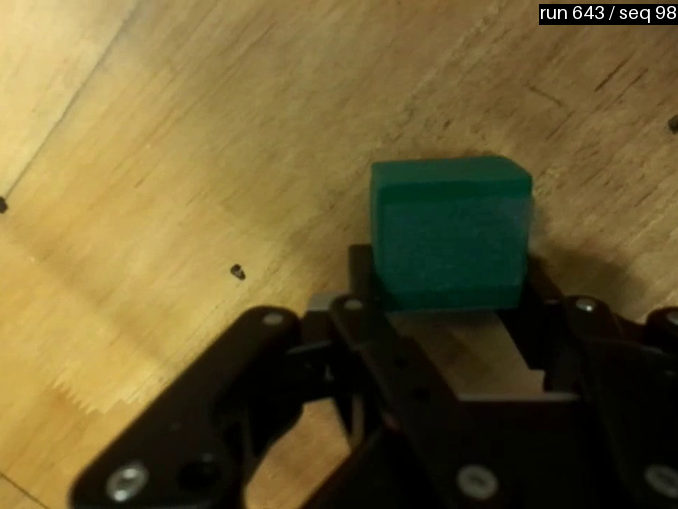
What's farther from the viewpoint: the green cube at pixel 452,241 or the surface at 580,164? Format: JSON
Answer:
{"answer": "surface at 580,164"}
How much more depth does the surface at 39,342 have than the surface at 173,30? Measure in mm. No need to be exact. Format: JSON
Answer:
{"answer_mm": 37}
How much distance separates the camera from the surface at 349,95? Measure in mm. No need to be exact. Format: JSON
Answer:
{"answer_mm": 168}
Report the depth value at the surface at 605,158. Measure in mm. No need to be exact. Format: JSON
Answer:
{"answer_mm": 162}
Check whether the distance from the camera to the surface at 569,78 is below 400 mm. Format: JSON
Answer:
{"answer": true}
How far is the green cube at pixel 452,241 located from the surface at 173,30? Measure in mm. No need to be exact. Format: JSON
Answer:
{"answer_mm": 115}
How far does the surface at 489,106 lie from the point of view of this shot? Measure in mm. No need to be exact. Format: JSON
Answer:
{"answer_mm": 163}
